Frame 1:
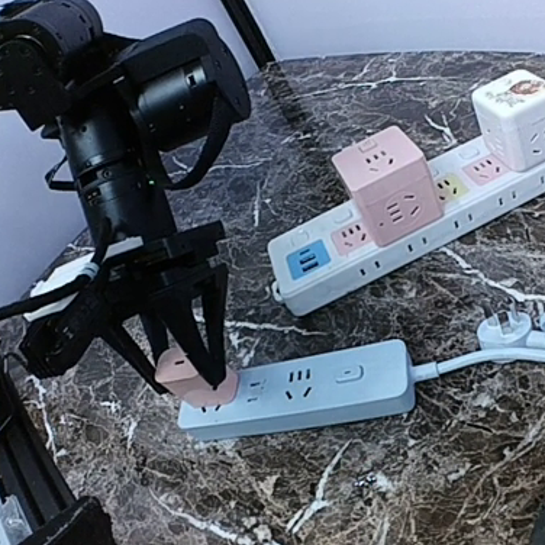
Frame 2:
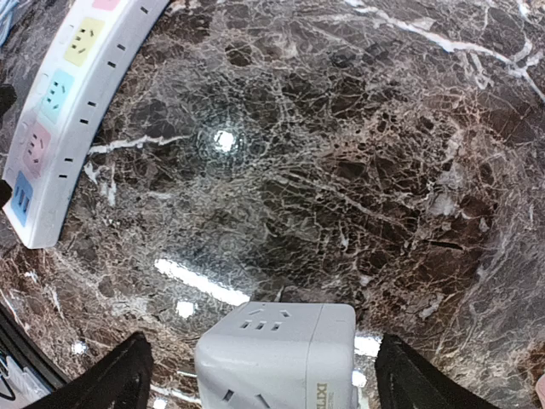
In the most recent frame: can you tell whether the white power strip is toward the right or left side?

left

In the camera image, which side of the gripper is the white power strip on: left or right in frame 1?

right

